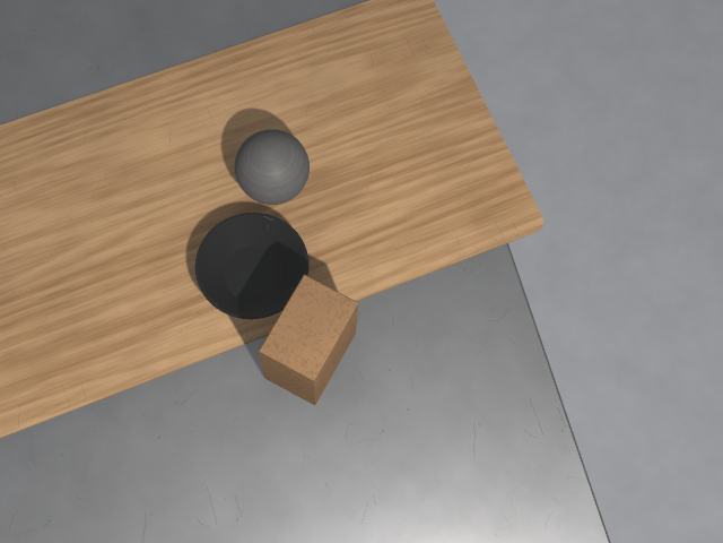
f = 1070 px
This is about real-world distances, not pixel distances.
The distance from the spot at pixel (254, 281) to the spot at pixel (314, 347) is 0.112 meters.
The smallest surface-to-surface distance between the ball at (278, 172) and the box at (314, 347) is 0.078 meters.
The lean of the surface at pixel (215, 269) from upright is 43 degrees.
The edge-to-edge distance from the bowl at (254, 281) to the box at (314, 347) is 0.005 meters.
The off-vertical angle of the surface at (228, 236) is 43 degrees.
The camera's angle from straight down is 20 degrees.
